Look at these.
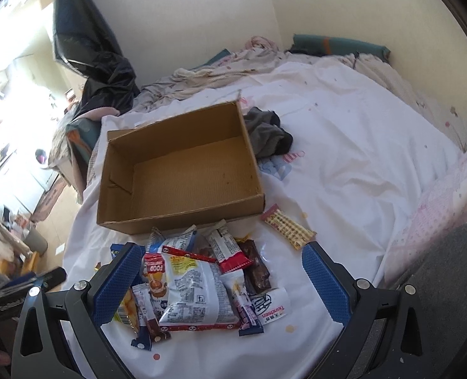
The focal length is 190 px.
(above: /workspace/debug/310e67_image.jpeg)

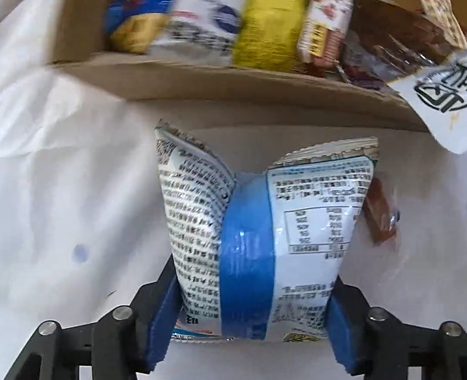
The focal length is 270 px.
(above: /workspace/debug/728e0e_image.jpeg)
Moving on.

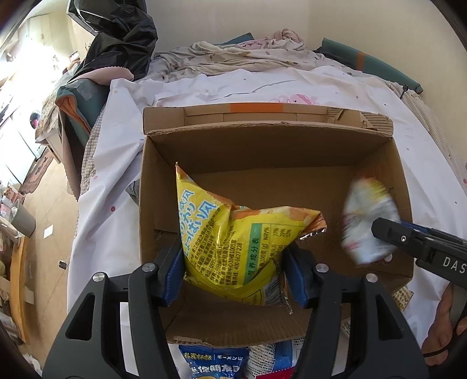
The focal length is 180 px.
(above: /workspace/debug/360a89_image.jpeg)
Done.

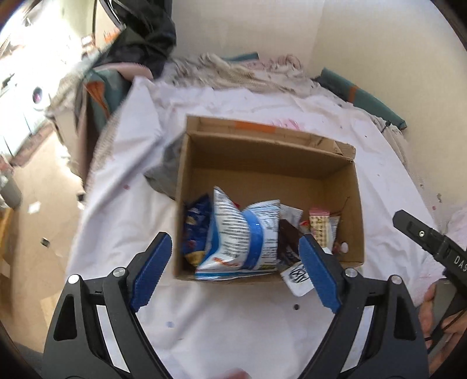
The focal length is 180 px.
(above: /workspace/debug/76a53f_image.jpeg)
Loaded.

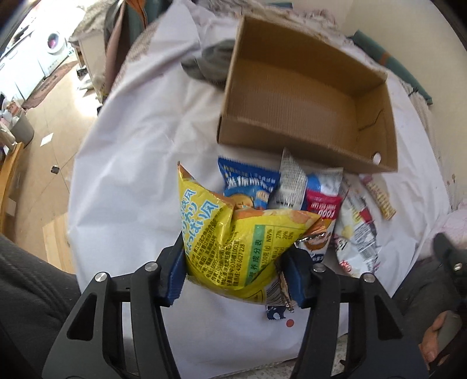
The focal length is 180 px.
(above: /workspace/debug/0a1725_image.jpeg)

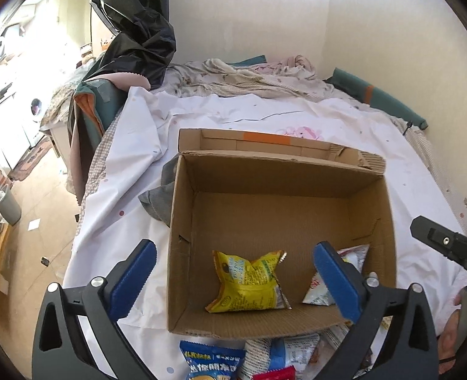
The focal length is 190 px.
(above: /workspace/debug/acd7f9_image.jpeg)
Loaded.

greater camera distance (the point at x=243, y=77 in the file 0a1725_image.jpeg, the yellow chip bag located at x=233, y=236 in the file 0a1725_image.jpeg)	The point at x=243, y=77 in the file 0a1725_image.jpeg
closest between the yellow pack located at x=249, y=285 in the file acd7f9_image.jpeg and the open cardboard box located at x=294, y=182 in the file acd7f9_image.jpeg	The yellow pack
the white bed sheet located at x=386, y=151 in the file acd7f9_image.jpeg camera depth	0.533 m
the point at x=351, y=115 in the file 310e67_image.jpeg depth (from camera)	0.442 m
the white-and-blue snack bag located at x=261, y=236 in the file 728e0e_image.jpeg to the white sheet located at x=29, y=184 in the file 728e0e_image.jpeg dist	0.132 m
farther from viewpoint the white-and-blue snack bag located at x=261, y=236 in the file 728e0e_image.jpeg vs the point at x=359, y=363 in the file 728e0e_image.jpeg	The white-and-blue snack bag located at x=261, y=236 in the file 728e0e_image.jpeg
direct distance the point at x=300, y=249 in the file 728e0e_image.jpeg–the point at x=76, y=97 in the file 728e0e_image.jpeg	0.151 m
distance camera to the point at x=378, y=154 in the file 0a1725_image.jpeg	0.242 m
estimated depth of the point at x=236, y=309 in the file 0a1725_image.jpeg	0.155 m
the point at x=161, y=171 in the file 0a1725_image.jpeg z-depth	0.212 m
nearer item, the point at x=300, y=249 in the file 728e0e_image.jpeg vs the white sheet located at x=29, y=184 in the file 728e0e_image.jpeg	The point at x=300, y=249 in the file 728e0e_image.jpeg
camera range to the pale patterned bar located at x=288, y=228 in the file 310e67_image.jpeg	0.283 m
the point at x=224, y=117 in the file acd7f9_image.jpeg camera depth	0.602 m
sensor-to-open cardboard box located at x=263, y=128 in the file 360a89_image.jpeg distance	0.152 m
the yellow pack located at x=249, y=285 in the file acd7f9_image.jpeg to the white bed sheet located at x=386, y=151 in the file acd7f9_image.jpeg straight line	0.707 m
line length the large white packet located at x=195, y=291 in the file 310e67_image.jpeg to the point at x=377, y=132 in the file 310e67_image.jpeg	0.508 m
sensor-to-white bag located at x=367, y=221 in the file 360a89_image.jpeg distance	0.140 m
